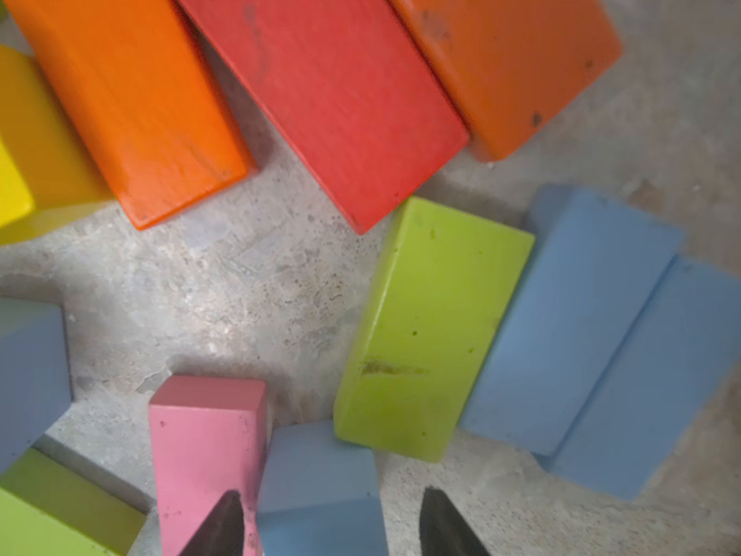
Within the frame, could more equal-width items be lined up side by side to the left of the pink block at (202, 448) than to its right? no
From the camera's viewpoint, would 'go left of the green block at (431, 323)' be a good hint for finding the pink block at (202, 448)? yes
